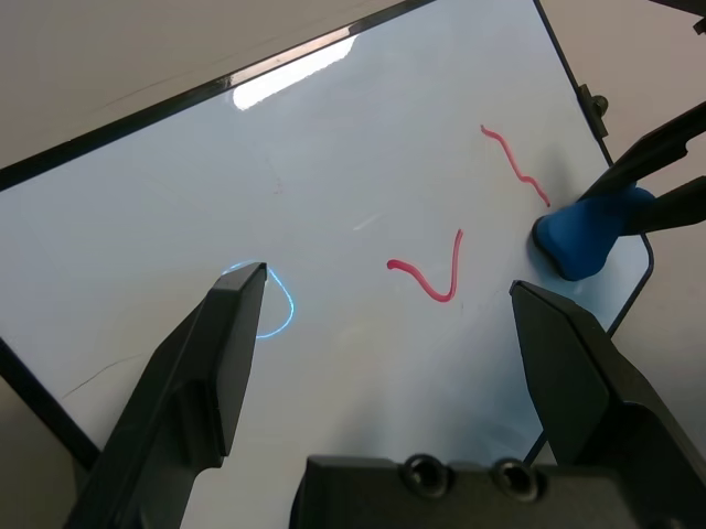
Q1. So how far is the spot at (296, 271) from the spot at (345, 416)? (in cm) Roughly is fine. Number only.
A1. 6

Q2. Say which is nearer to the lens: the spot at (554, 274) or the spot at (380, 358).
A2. spot at (380, 358)

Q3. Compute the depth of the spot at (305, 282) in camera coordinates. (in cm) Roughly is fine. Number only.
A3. 16

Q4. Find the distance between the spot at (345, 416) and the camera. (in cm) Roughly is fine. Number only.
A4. 17

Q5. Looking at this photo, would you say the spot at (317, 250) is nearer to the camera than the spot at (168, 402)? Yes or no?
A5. no

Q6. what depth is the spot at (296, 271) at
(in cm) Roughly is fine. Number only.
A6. 16

